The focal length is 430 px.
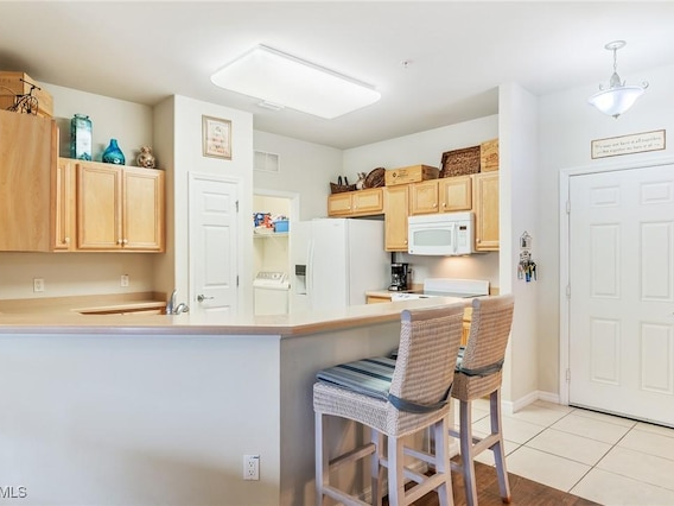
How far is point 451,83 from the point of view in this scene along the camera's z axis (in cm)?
367

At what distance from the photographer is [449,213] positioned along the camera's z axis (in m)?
4.52

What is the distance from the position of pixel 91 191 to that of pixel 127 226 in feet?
1.28

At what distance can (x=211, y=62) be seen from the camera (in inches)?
125

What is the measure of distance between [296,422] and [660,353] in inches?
122

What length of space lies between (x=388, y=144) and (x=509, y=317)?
3.69 m

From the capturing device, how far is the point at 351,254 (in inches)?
192

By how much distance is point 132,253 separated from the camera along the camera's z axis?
4013 millimetres

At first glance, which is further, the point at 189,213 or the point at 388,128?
the point at 388,128

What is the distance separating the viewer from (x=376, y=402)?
1704 millimetres

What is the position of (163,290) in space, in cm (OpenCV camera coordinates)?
(-163, 35, 401)

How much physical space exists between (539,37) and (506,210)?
4.41 feet

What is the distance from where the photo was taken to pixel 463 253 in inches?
171

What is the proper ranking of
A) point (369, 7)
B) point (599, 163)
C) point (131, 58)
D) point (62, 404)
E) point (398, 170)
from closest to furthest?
1. point (62, 404)
2. point (369, 7)
3. point (131, 58)
4. point (599, 163)
5. point (398, 170)

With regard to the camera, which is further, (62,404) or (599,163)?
(599,163)

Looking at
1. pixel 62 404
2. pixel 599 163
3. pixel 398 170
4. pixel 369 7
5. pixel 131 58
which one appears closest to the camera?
pixel 62 404

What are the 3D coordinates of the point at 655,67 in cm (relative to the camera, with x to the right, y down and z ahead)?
(245, -143, 341)

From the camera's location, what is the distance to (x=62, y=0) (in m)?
2.39

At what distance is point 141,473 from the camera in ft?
5.98

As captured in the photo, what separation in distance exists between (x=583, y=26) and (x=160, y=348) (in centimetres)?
307

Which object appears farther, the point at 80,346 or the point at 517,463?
the point at 517,463

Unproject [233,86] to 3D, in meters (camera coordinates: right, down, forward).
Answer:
(-0.79, -1.26, 3.25)

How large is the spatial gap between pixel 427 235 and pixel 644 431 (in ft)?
7.90
